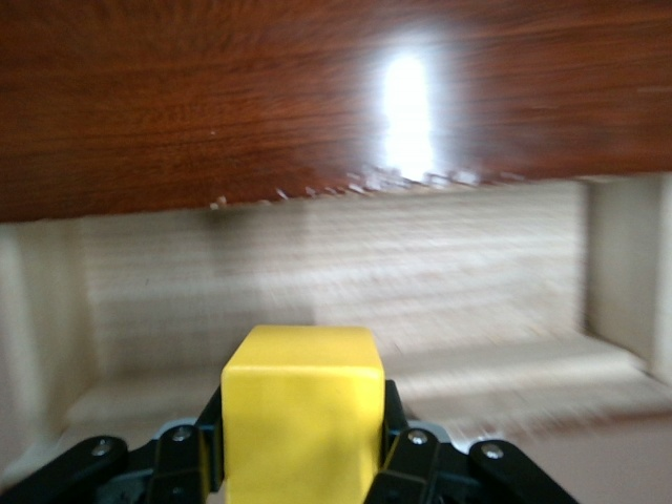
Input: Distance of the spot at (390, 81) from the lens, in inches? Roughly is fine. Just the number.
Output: 6
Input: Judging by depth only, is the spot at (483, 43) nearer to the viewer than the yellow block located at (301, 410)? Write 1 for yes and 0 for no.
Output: 0
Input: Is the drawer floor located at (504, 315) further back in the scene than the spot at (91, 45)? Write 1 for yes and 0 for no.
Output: 1
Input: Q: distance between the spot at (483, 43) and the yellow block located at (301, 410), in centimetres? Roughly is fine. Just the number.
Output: 14
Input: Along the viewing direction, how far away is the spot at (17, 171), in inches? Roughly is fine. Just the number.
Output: 5
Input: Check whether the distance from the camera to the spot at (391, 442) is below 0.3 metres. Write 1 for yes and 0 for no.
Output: 1
